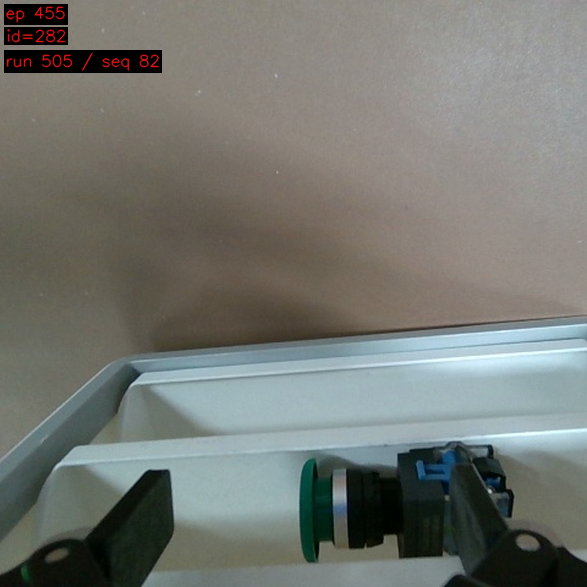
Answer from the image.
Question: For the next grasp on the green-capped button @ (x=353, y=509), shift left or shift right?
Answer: Right

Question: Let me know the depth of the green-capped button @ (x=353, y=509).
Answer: 0.167 m

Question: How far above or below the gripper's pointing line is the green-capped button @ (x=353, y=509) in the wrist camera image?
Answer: 0.013 m down

